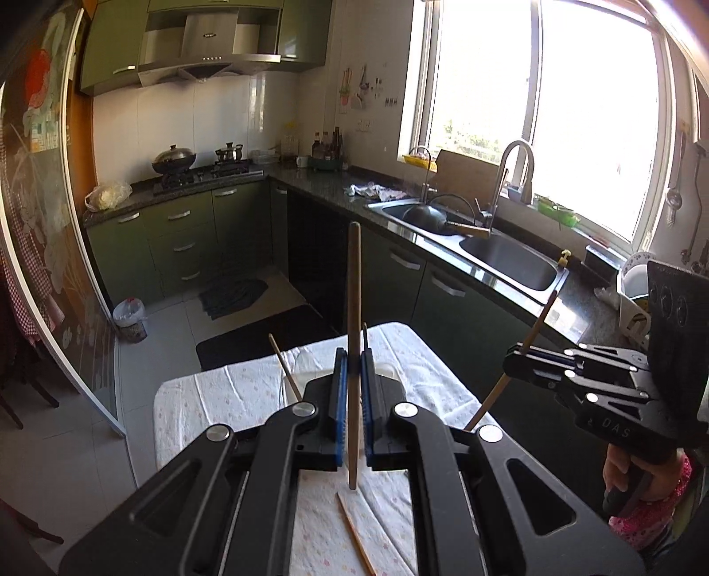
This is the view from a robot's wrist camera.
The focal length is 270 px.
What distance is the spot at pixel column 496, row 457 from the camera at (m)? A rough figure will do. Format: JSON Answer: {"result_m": 0.06}
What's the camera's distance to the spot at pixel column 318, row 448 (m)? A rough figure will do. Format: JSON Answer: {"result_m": 0.07}
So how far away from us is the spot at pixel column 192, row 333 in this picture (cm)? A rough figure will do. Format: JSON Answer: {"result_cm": 147}
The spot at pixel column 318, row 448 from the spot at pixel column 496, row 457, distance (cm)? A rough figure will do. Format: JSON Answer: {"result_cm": 5}
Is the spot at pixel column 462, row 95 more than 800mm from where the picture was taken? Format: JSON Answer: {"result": true}
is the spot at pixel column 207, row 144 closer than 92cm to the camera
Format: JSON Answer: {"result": false}
